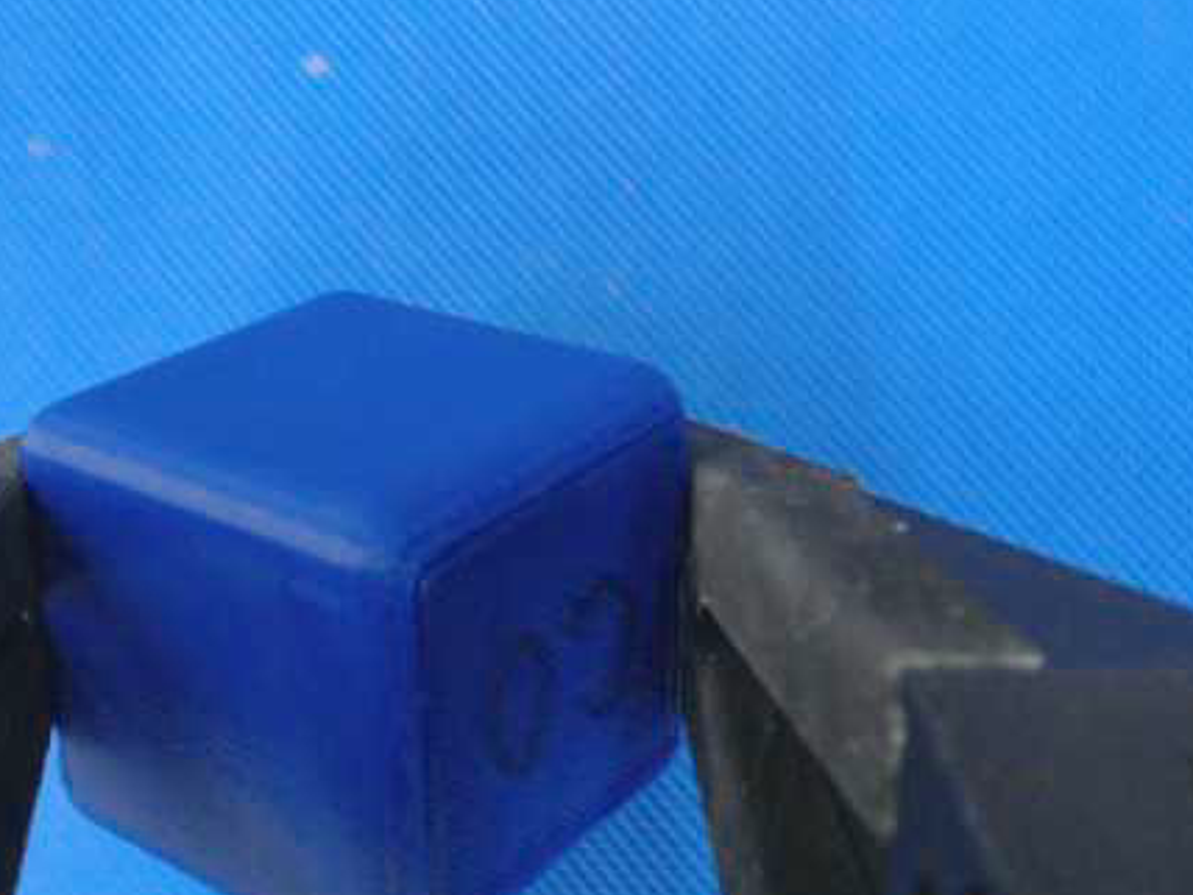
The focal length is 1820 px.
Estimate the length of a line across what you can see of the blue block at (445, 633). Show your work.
Actual size: about 5.0 cm
Opposite edges: (49, 616), (676, 644)
Apparent size = sqrt((676 - 49)^2 + (644 - 616)^2) = 628 px
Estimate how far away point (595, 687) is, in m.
0.140
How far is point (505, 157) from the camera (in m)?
0.198
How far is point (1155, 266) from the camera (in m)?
0.191
